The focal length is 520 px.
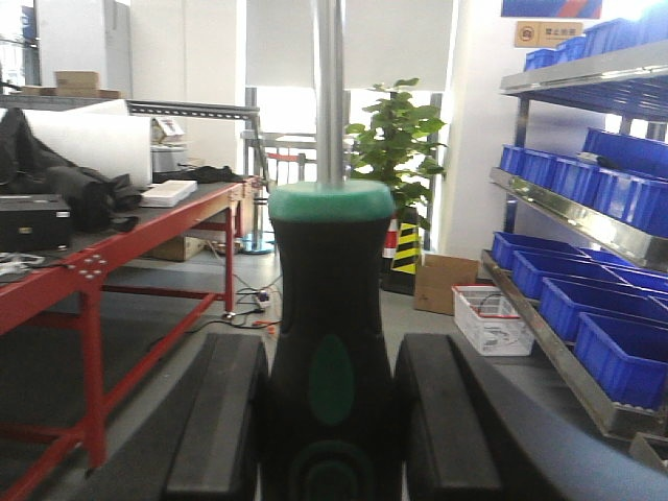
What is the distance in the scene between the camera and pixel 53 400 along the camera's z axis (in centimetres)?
209.9

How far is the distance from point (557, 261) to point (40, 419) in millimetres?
2400

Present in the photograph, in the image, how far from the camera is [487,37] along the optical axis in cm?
301.5

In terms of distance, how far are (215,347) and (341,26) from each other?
0.077 metres

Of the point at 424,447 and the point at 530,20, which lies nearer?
the point at 424,447

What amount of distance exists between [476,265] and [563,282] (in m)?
0.877

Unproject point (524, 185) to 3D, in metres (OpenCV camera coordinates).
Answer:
(0.898, -0.234, 2.443)

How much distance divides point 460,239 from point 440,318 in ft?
1.847

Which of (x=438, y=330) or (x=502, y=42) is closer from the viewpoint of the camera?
(x=438, y=330)

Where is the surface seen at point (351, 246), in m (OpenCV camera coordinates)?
(0.003, 0.002, 0.100)

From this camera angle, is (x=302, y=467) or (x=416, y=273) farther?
(x=416, y=273)

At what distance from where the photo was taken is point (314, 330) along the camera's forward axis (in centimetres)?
10.0

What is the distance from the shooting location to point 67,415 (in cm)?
200.2

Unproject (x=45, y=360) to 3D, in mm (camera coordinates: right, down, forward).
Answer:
(-1328, 580, 2403)

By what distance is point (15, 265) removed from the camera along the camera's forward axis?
130.3cm

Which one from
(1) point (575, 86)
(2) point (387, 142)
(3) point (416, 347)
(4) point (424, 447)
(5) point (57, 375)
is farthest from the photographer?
(2) point (387, 142)

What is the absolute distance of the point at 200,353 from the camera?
9.9cm

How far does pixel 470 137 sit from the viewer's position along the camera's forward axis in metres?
3.142

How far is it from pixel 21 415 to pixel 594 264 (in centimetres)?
263.9

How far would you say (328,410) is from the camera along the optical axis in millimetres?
97

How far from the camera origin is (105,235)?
5.524ft

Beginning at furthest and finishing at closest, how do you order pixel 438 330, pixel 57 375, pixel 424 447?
pixel 438 330, pixel 57 375, pixel 424 447

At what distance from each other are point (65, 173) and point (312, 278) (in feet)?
6.198
